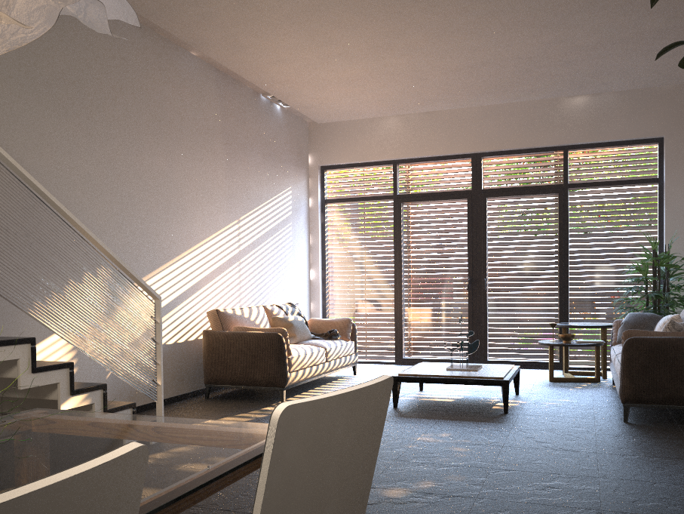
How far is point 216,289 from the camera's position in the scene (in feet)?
24.0

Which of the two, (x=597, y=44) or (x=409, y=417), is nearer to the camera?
(x=409, y=417)

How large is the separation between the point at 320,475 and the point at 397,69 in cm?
660

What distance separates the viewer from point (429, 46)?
6.63 meters

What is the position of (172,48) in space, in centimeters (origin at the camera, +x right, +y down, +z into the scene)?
(-167, -204, 670)

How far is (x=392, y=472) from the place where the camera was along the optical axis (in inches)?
154

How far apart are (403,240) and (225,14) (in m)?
4.62

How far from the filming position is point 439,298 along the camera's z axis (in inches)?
370

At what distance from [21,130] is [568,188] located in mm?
6585

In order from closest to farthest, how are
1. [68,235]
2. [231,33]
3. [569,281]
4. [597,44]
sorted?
[68,235] → [231,33] → [597,44] → [569,281]

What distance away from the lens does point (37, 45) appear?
5.02 m

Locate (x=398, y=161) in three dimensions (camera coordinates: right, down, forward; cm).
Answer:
(80, -134, 960)

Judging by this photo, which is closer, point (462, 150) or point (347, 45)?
point (347, 45)

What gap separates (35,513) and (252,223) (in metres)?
7.63

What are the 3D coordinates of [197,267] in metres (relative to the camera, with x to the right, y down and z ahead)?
(-1.51, 0.11, 6.97)

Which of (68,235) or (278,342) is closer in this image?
(68,235)

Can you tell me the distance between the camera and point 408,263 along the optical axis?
9.56 metres

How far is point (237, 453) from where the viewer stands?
1537 mm

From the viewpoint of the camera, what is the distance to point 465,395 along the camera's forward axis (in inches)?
263

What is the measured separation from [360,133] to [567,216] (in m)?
3.06

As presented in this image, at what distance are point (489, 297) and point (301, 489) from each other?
830cm

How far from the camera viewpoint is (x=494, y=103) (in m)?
8.67

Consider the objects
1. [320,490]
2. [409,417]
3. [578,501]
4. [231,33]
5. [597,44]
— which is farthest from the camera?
[597,44]
